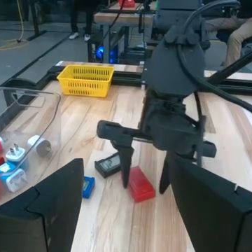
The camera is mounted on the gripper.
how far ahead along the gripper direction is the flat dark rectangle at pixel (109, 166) 10.9 in
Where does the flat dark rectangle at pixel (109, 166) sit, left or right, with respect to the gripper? left
